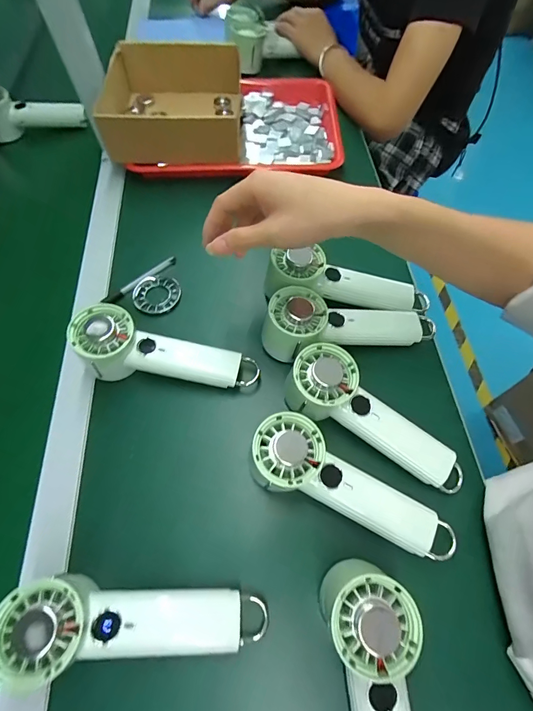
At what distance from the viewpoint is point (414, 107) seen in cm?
66.0

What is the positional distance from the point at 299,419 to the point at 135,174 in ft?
1.492

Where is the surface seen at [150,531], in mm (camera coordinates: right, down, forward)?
(-128, 195, 405)

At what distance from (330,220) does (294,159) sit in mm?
321

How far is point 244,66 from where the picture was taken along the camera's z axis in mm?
703

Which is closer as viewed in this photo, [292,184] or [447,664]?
[292,184]

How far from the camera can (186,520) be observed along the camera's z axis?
437 millimetres

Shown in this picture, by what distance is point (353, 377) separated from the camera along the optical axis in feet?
1.173

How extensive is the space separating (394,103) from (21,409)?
782mm

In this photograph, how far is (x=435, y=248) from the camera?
32.7cm

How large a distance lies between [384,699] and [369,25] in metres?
1.000

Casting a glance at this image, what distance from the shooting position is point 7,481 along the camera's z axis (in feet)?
1.436

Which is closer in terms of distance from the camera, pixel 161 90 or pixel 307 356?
pixel 307 356

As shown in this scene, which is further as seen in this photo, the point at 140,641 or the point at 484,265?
the point at 484,265

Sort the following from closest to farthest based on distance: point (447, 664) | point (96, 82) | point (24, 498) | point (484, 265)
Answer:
point (484, 265) < point (447, 664) < point (24, 498) < point (96, 82)

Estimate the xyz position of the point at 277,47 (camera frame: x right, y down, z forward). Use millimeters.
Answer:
(20, -589, 697)

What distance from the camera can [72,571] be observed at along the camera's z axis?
323 mm

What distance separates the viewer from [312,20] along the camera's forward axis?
684mm

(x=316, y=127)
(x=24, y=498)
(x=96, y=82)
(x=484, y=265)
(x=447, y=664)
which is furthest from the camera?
(x=316, y=127)

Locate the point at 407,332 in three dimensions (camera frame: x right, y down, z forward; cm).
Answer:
(16.0, -2.6, 41.6)

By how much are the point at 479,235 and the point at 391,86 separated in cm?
47.1

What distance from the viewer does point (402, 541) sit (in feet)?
1.036

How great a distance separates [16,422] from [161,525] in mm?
237
